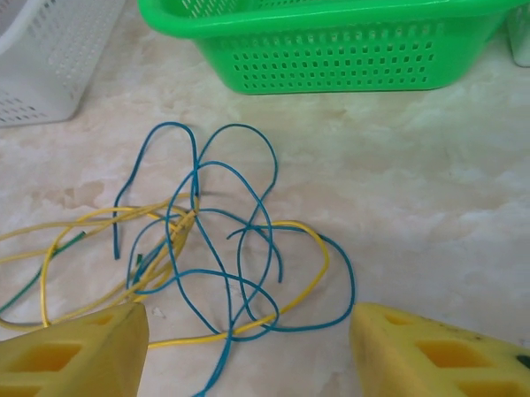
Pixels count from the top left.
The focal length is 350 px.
Relative position in the image: is the green basket at (434,11) right or left of the white basket at (37,27)? right
which direction in depth does the green basket at (434,11) travel to get to the white basket at (37,27): farther from the camera or closer to it? farther
